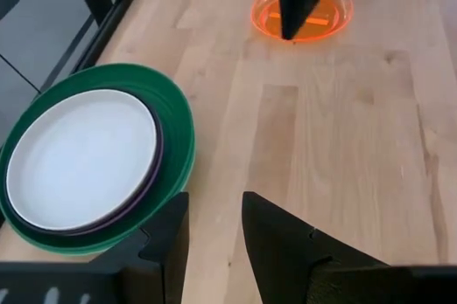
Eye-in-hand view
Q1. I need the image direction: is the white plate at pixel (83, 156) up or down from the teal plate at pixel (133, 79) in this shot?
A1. down

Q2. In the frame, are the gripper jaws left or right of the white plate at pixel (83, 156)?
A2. right

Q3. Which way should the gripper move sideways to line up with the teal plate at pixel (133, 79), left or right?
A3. left

